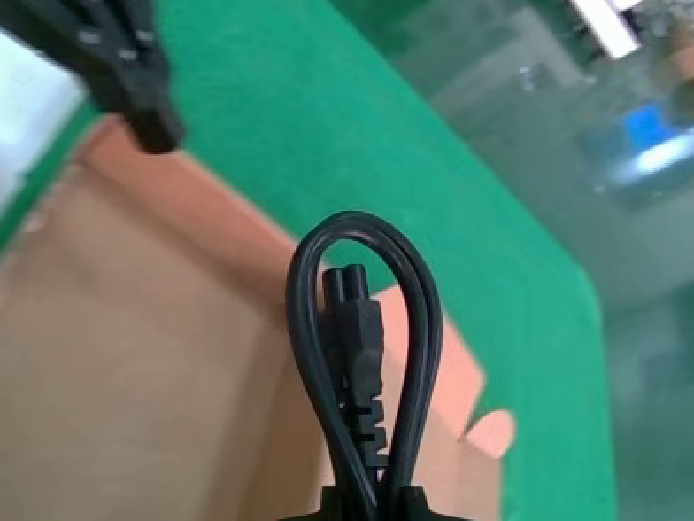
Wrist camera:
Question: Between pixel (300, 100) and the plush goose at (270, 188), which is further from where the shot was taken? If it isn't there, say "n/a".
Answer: n/a

